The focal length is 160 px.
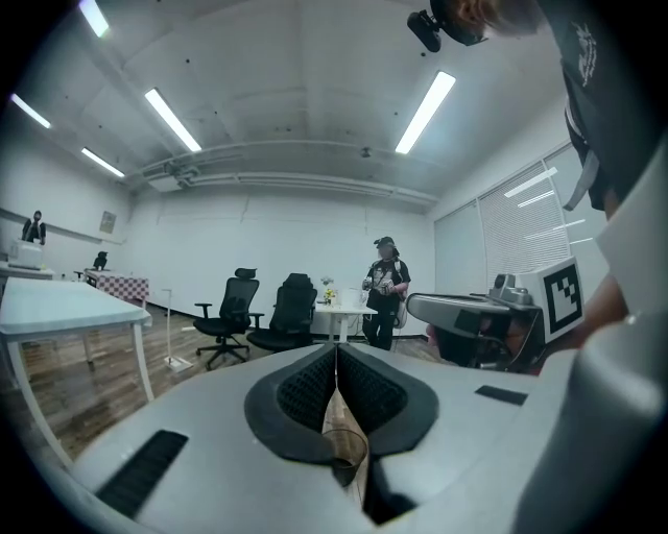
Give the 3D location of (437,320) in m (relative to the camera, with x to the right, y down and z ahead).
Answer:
(0.103, 0.053, 0.138)

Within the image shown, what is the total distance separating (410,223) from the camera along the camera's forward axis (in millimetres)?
3055

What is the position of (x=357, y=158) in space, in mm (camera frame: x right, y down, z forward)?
(407, -2000, 2511)

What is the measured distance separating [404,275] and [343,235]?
1.521 m

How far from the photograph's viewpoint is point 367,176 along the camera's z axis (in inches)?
115.82

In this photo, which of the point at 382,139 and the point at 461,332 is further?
the point at 382,139

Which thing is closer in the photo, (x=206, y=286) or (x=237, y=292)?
(x=237, y=292)

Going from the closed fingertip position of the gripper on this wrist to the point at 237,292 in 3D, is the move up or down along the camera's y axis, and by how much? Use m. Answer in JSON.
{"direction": "down", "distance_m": 0.273}

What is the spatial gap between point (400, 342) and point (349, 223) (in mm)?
2454

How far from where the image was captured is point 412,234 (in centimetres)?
302.6

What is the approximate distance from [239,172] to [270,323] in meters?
2.540

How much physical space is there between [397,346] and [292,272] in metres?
2.244

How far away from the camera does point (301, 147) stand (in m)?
2.447

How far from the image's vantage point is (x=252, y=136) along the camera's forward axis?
89.91 inches

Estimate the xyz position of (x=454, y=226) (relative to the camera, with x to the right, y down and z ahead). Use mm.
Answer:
(2044, -703, 2278)

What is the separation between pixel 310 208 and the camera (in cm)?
292.5

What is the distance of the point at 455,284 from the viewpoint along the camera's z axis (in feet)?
7.351

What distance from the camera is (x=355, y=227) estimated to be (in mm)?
2947

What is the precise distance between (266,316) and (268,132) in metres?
3.455

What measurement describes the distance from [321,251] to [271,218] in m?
1.178

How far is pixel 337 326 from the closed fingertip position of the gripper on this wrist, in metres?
2.854

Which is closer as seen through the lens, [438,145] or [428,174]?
[438,145]

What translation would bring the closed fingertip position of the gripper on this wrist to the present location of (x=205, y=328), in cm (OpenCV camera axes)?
(-134.3, 56.8, 118.1)

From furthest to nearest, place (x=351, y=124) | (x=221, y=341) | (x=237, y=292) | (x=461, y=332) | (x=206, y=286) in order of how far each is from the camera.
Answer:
1. (x=206, y=286)
2. (x=351, y=124)
3. (x=237, y=292)
4. (x=221, y=341)
5. (x=461, y=332)

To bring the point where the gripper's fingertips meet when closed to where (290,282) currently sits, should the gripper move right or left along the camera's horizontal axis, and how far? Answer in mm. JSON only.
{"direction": "left", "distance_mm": 575}

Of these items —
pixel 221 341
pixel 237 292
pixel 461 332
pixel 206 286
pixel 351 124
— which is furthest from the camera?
pixel 206 286

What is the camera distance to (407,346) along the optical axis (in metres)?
2.430
